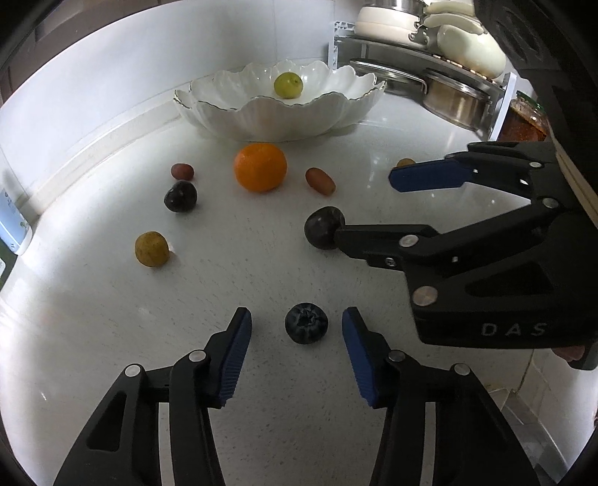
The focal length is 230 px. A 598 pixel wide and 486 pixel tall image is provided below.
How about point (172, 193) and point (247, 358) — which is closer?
point (247, 358)

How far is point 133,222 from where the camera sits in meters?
0.177

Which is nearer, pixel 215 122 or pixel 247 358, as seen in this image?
pixel 247 358

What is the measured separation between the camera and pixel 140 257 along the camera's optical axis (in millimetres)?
134

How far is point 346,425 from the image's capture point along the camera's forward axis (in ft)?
0.299

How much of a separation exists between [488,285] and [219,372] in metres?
0.088

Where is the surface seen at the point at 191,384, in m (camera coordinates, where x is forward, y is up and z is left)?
(0.059, -0.042, 0.033)

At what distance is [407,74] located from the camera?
323mm

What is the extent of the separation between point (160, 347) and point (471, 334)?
0.153 m

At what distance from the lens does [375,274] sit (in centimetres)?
14.2

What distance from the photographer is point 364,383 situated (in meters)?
0.071

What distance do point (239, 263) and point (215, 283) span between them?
0.83 inches

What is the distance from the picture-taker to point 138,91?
25.1 cm

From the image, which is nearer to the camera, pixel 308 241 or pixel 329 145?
pixel 308 241

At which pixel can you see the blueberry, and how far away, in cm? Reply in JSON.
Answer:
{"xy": [306, 322], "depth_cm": 11.3}

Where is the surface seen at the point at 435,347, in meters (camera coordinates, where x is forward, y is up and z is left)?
(0.111, -0.057, -0.084)

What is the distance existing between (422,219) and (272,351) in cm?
15.5

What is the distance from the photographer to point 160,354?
0.367 feet
